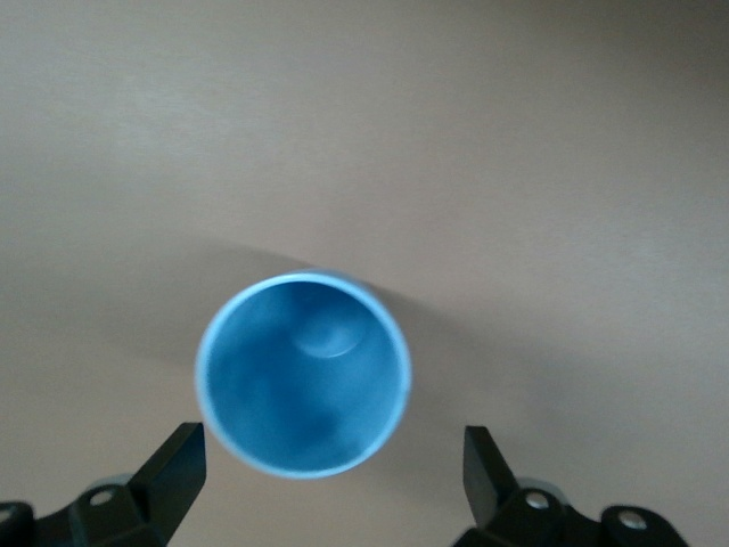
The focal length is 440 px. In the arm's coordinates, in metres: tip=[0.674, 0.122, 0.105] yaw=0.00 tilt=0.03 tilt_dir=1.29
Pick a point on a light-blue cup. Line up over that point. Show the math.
Light-blue cup: at (302, 375)
Spot straight below the gripper: (345, 369)
Error right in the picture ~ -0.023 m
Error up in the picture ~ -0.002 m
Picture right, in the arm's axes = (cos(yaw), sin(yaw)) = (cos(0.00), sin(0.00)) = (1.000, 0.000)
Picture up, in the arm's axes = (-sin(yaw), cos(yaw)) = (0.000, 1.000)
Move = error right * picture right + error up * picture up = -0.023 * (1.000, 0.000) + (-0.002) * (0.000, 1.000) = (-0.023, -0.002) m
New position = tip + move = (0.674, 0.122) + (-0.023, -0.002) = (0.651, 0.120) m
Length of the move = sqrt((-0.023)**2 + (-0.002)**2) = 0.023 m
Lined up already (within 0.02 m)? 0.023 >= 0.02, so no
